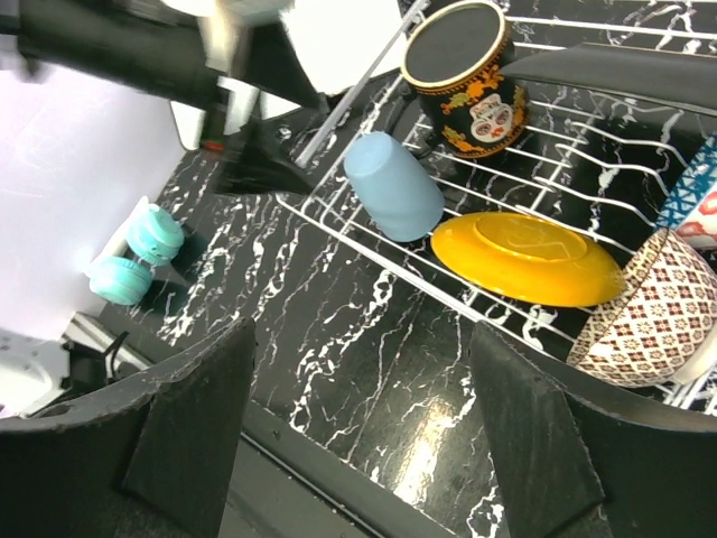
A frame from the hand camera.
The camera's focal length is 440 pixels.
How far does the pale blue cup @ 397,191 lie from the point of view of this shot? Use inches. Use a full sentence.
Looking through the camera, the pale blue cup @ 397,191 is about 16.4 in away.
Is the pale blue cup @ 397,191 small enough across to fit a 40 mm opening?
nope
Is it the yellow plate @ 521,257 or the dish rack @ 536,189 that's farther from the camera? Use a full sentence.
From the camera's viewpoint, the farther of the yellow plate @ 521,257 and the dish rack @ 536,189 is the dish rack.
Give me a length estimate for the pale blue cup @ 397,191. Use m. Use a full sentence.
Lengthwise, the pale blue cup @ 397,191 comes in at around 0.121 m.
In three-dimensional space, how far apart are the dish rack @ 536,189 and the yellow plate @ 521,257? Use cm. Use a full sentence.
Measured point to point, the dish rack @ 536,189 and the yellow plate @ 521,257 are 17.3 cm apart.
